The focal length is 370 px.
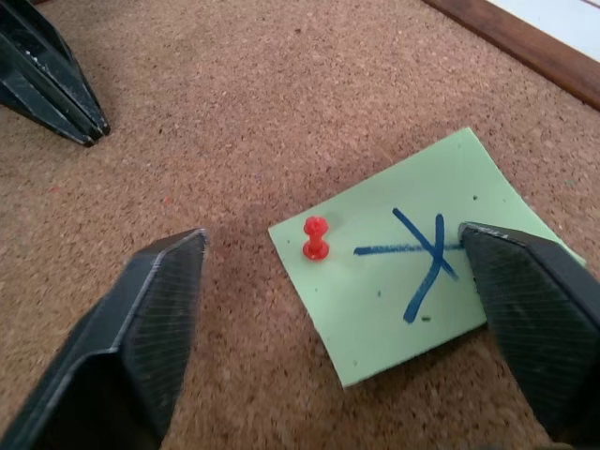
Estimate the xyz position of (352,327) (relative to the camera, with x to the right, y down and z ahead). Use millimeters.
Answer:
(16, 28, 99)

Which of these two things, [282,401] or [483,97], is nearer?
[282,401]

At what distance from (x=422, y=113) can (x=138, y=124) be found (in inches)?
4.42

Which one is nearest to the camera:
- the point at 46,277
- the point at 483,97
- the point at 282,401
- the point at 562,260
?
the point at 562,260

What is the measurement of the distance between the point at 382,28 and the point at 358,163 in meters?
0.079

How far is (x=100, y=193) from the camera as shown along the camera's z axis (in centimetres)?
13.3

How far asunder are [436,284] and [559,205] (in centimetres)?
4.8

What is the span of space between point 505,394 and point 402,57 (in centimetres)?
13.0

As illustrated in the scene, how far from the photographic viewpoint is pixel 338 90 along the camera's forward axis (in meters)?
0.148

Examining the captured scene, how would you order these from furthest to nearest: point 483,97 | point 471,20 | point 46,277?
point 471,20, point 483,97, point 46,277

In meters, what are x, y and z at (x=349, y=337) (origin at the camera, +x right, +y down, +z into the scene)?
(0.015, 0.030, 0.098)

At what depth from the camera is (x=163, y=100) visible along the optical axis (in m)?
0.156

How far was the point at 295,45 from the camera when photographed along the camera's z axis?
166mm

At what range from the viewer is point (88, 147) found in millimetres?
146

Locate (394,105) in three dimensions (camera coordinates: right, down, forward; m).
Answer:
(0.038, -0.045, 0.141)

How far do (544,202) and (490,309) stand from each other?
48 mm

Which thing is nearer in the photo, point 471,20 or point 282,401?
point 282,401

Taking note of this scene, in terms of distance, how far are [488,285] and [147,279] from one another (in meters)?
0.077

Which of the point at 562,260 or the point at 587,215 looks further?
the point at 587,215

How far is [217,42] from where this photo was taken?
0.173 metres

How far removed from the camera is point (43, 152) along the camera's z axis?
14.7 centimetres

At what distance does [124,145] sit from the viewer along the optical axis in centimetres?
14.4

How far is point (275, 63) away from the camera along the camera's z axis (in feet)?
0.528
